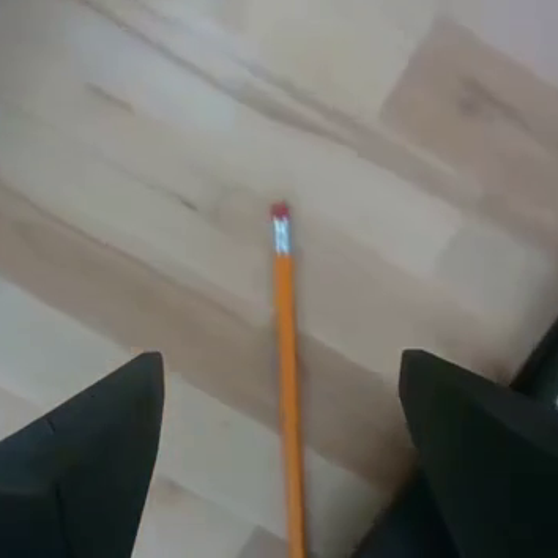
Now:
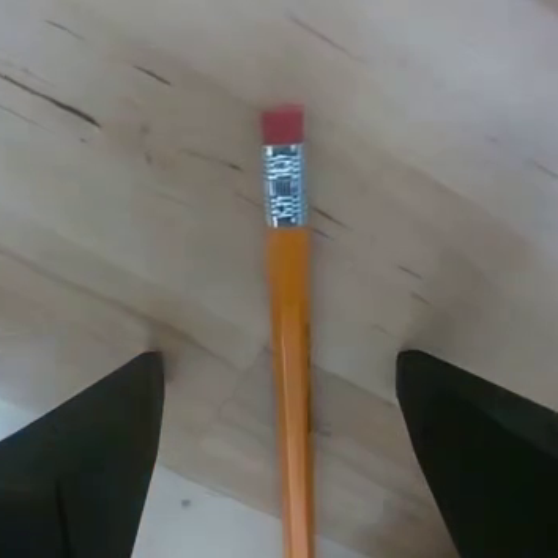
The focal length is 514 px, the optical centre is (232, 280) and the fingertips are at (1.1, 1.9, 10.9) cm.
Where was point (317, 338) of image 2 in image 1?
[300, 314]
